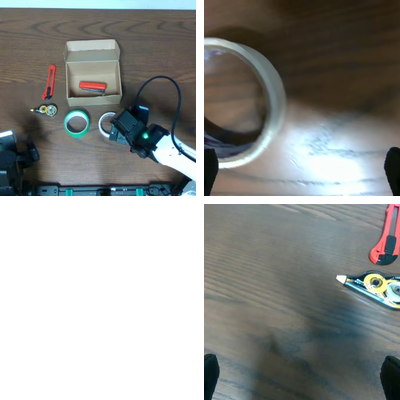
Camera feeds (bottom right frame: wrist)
In the image seen by the wrist camera, must the arm shift upward or downward to aim at the box cutter at (389, 236)?
Up.

whats the distance to the dispenser at (382, 288) from the gripper fingers
19.6 centimetres.

If the gripper moves 10 centimetres in the direction it points, is it still short of the box cutter at (389, 236), or not? (yes/no)
Yes.

Which side would I find the box cutter at (389, 236) on relative to my fingers, left or right?
Right.

